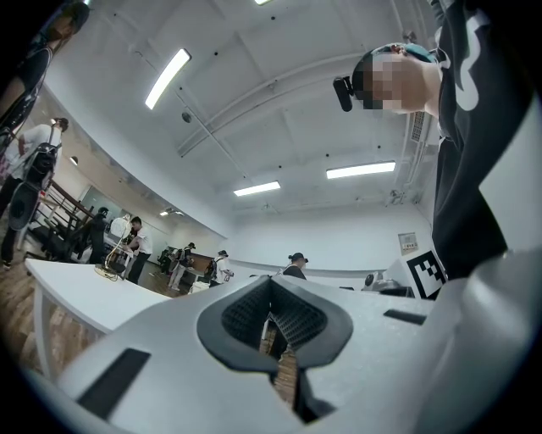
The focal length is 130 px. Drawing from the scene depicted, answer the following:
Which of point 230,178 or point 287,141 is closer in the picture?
point 287,141

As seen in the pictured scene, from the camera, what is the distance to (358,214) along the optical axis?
2858mm

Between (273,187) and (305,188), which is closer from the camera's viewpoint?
(273,187)

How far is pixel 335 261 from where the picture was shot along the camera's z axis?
8.725ft

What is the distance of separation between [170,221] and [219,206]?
3.829 m

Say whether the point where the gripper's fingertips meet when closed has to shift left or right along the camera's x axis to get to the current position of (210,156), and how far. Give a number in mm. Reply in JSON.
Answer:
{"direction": "left", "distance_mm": 1469}

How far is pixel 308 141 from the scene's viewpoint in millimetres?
2135

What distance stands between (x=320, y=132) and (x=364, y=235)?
7.986 feet

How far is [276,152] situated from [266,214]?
211.2 cm

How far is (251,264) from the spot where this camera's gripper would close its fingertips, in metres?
3.795

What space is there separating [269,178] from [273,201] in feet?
2.847

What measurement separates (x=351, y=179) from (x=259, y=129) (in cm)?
219.7

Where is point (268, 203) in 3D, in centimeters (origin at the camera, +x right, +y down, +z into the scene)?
(-4.2, -33.7, 337.9)

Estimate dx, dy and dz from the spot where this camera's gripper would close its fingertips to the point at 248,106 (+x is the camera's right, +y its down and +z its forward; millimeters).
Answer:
(-353, -1853, 1597)

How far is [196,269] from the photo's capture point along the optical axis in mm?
4327

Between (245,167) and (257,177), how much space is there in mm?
392

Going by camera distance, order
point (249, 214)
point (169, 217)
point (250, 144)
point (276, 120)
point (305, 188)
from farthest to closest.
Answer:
point (169, 217) > point (249, 214) > point (305, 188) > point (250, 144) > point (276, 120)

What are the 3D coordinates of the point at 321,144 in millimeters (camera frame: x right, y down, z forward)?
(968, -1332, 2111)

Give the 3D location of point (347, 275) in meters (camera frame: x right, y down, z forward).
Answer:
(1.737, 1.326, 2.433)

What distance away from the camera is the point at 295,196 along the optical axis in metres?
3.399

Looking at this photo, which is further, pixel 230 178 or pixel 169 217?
pixel 169 217

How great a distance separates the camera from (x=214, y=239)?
15.121ft

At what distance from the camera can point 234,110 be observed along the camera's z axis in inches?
71.68

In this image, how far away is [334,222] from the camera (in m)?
3.065

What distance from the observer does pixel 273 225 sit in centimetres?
381.6

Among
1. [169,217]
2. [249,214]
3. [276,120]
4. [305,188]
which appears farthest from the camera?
[169,217]

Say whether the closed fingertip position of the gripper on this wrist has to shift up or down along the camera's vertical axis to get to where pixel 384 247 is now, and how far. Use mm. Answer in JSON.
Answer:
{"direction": "down", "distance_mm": 671}
